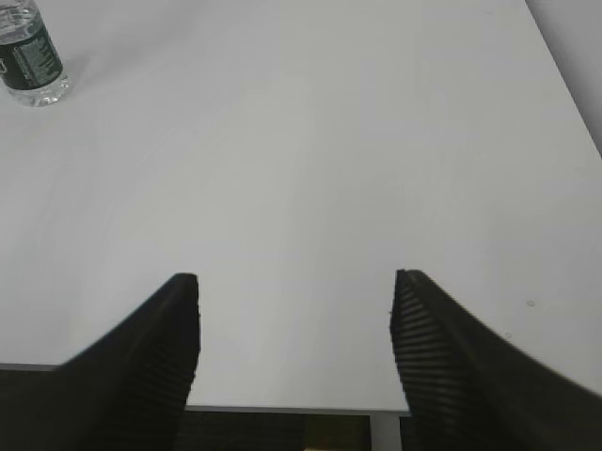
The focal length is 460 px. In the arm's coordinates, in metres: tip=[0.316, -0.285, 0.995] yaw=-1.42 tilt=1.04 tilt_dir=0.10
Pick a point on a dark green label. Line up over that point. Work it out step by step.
Dark green label: at (30, 63)
Going straight down, the gripper lands at: (268, 437)
Offset right in the image ≈ -0.213 m
Offset up in the image ≈ 0.288 m
Image right, in the arm's axes = (cos(yaw), sin(yaw)) = (cos(-1.42), sin(-1.42)) = (0.150, -0.989)
Image up, in the arm's axes = (-sin(yaw), cos(yaw)) = (0.989, 0.150)
Move = offset right * image right + offset up * image up = -0.213 * (0.150, -0.989) + 0.288 * (0.989, 0.150) = (0.253, 0.254) m
New position = tip + move = (0.316, -0.285) + (0.253, 0.254) = (0.569, -0.031) m
Length of the move = sqrt(0.253^2 + 0.254^2) = 0.359 m
Already lined up (within 0.02 m)? 0.359 >= 0.02, so no
